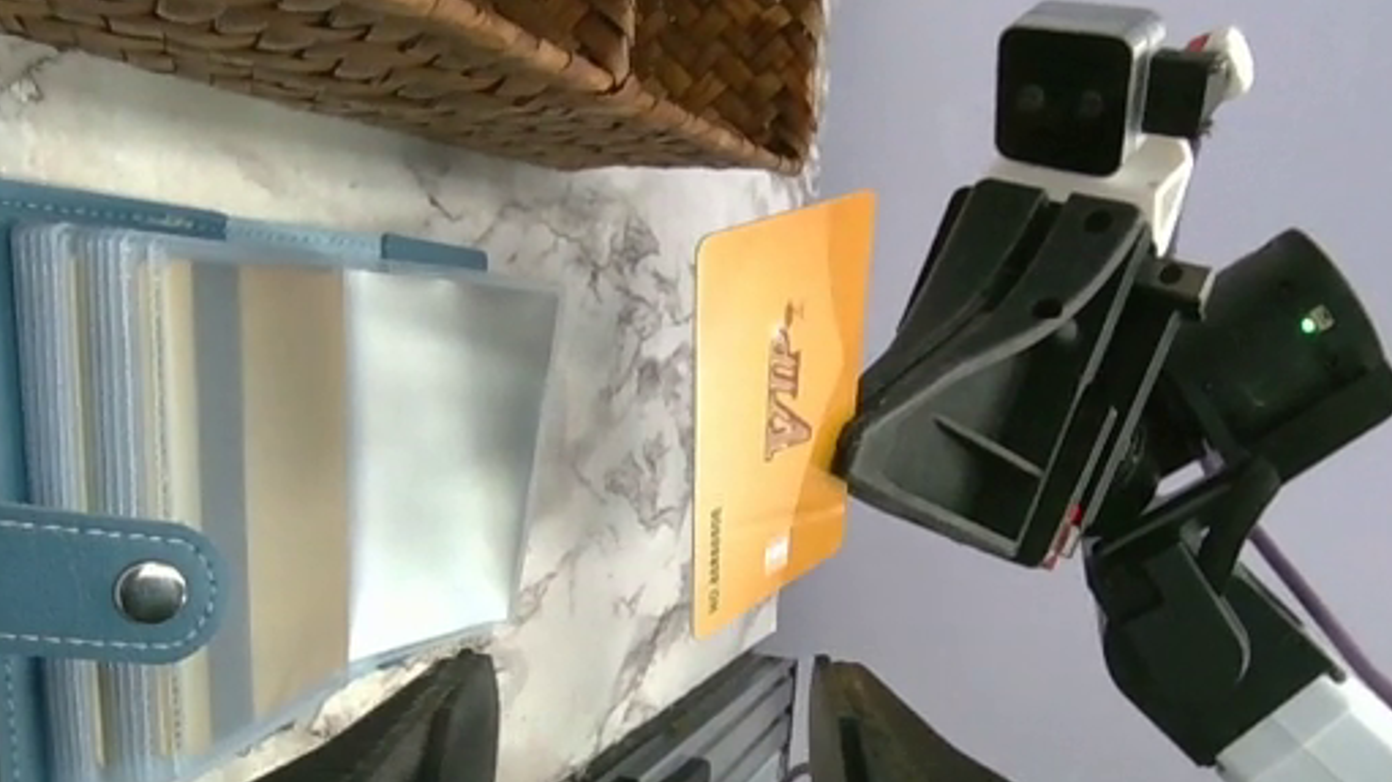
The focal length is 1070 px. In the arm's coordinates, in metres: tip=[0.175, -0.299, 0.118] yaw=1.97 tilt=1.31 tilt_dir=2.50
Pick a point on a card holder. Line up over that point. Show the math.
Card holder: at (14, 579)
Going straight down, the gripper lands at: (235, 624)
Error right in the image: about -0.021 m
Error up in the image: about 0.013 m
Image right, in the arm's axes = (cos(yaw), sin(yaw)) = (cos(1.97), sin(1.97)) = (-0.389, 0.921)
Image up, in the arm's axes = (-sin(yaw), cos(yaw)) = (-0.921, -0.389)
Move = error right * image right + error up * image up = -0.021 * (-0.389, 0.921) + 0.013 * (-0.921, -0.389) = (-0.004, -0.024) m
New position = tip + move = (0.175, -0.299) + (-0.004, -0.024) = (0.171, -0.323) m
Length of the move = sqrt((-0.004)^2 + (-0.024)^2) = 0.024 m
Already lined up (within 0.02 m)? 0.024 >= 0.02, so no
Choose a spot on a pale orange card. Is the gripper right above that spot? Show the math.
Pale orange card: at (783, 279)
Going straight down, the gripper lands at: (235, 624)
Error right in the image: about 0.079 m
Error up in the image: about 0.047 m
Image right, in the arm's axes = (cos(yaw), sin(yaw)) = (cos(1.97), sin(1.97)) = (-0.389, 0.921)
Image up, in the arm's axes = (-sin(yaw), cos(yaw)) = (-0.921, -0.389)
Move = error right * image right + error up * image up = 0.079 * (-0.389, 0.921) + 0.047 * (-0.921, -0.389) = (-0.074, 0.054) m
New position = tip + move = (0.175, -0.299) + (-0.074, 0.054) = (0.101, -0.245) m
Length of the move = sqrt((-0.074)^2 + 0.054^2) = 0.092 m
Lined up (within 0.02 m)? 0.092 >= 0.02, so no
